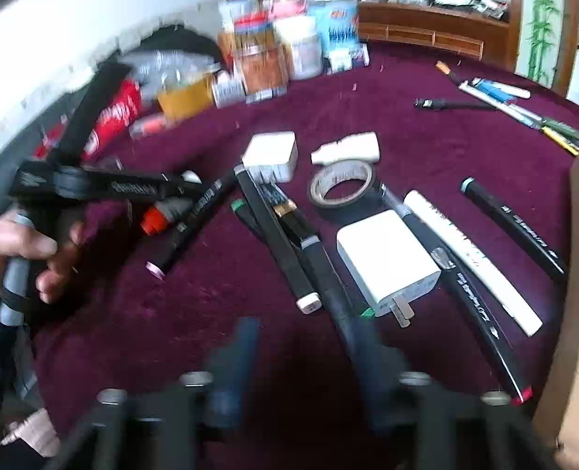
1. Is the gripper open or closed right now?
I can't tell for sure, since the dark shapes at the bottom edge are too blurry.
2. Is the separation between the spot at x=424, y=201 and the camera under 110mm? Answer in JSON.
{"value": false}
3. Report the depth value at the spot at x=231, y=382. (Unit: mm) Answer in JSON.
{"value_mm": 77}
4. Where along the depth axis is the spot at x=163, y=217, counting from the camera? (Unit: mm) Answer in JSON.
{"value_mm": 240}
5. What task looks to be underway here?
Sorting or picking up desk items
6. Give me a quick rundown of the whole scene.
A dark purple surface is scattered with pens and markers, a roll of black tape and some white plug adapters. A hand holding a dark device comes in from the left, and there are assorted containers at the back. Blurry dark shapes fill the bottom edge, and something tan is cut off at the right.
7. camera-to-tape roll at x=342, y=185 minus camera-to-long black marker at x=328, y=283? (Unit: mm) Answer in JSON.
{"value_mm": 75}
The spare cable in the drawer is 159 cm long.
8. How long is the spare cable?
The spare cable is 159 cm long.
